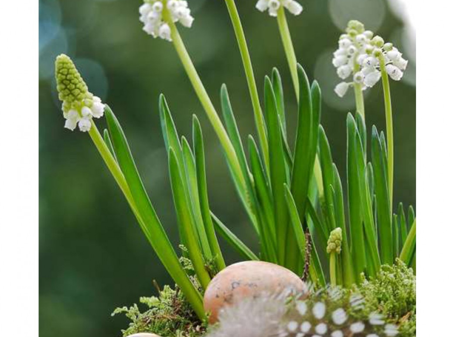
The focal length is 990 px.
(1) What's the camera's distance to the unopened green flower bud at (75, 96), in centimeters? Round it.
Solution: 32 centimeters
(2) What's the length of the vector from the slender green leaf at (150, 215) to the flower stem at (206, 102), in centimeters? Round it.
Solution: 5 centimeters
